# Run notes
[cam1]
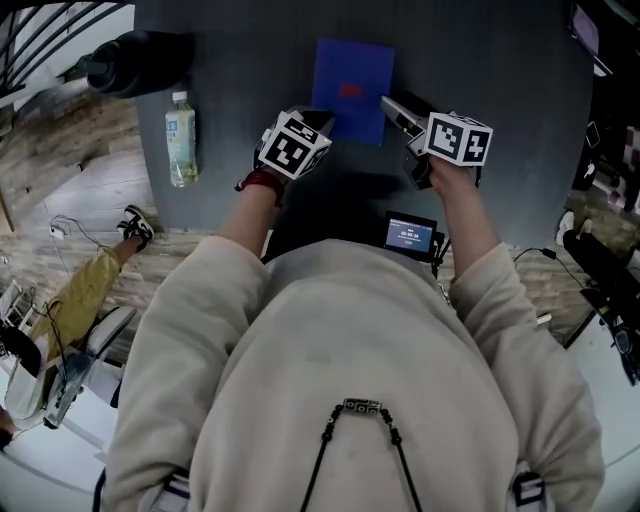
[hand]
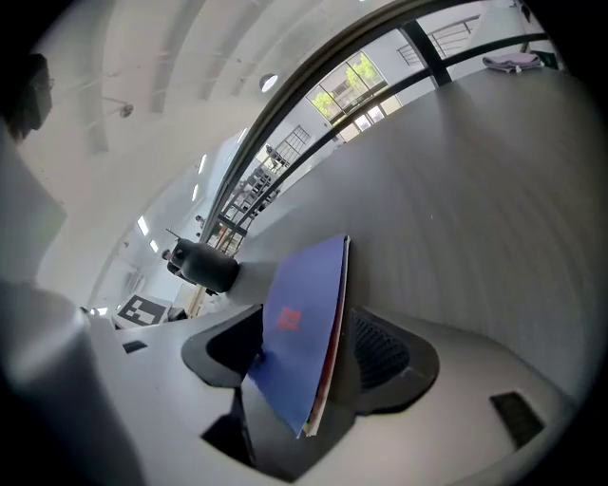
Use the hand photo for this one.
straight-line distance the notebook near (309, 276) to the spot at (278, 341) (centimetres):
9.3
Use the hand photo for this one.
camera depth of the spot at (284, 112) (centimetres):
35.5
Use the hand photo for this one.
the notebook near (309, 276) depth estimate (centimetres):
18.6
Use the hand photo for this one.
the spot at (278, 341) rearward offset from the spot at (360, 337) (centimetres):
7.1
